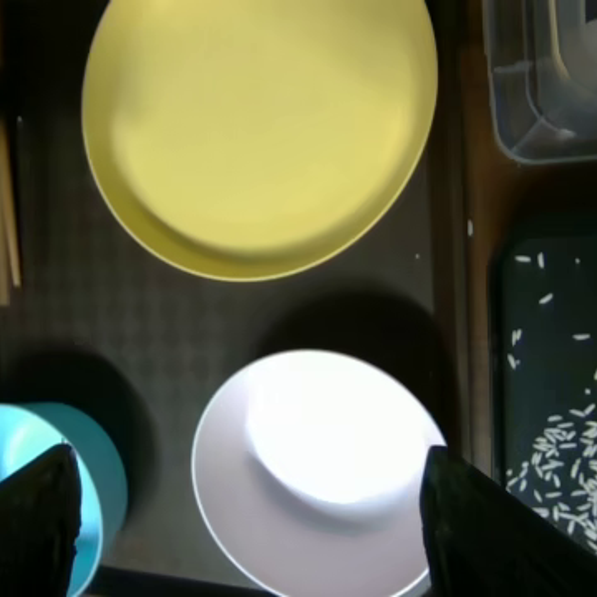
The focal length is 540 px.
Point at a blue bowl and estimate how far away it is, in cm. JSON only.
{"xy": [4, 433], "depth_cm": 33.6}
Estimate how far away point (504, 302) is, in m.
0.25
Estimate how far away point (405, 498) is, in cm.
26.7
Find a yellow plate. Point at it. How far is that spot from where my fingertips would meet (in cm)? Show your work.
Where the fingertips would meet: pixel (242, 493), depth ≈ 9.5 cm
Yellow plate: pixel (261, 98), depth ≈ 28.1 cm
Forward = object depth - fingertip depth = 28.1 - 9.5 = 18.6 cm
Right of the fingertips ≈ 0.9 cm
Down from the fingertips ≈ -13.8 cm
Total distance = √(forward² + right² + down²) = √(18.6² + 0.9² + (-13.8)²) = 23.2 cm
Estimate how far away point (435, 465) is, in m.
0.09
